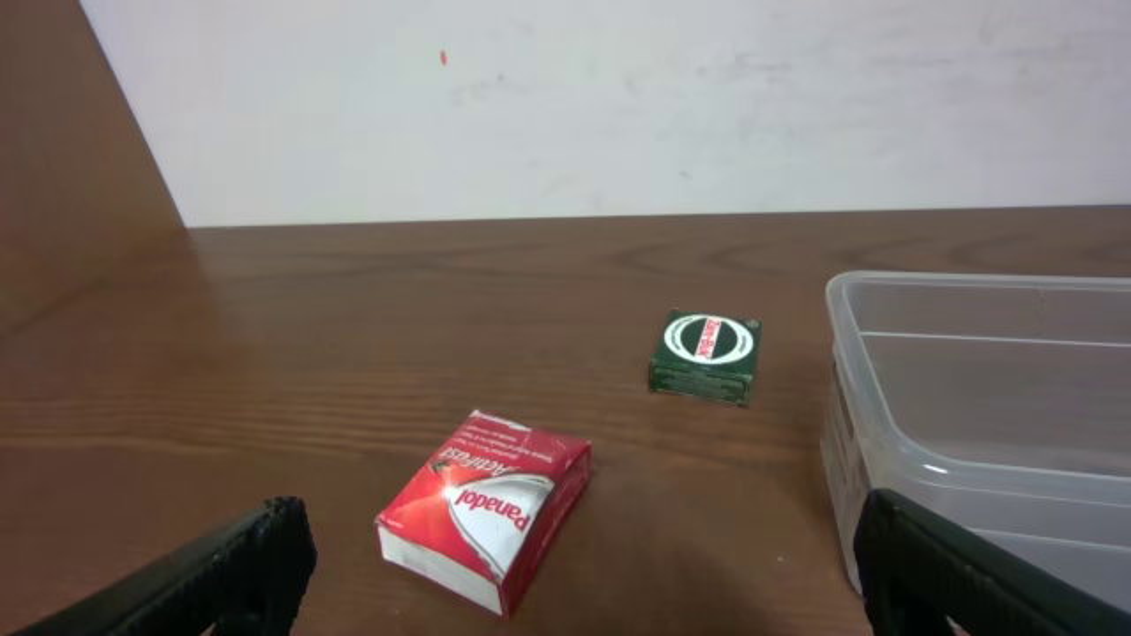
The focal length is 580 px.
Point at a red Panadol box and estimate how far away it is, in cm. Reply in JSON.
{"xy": [469, 523], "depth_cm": 25.2}
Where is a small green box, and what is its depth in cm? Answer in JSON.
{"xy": [704, 361], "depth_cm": 35.1}
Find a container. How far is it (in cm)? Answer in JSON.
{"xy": [979, 417], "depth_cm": 32.2}
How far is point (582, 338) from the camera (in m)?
0.430
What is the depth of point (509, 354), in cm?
42.2
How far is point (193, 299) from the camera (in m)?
0.535
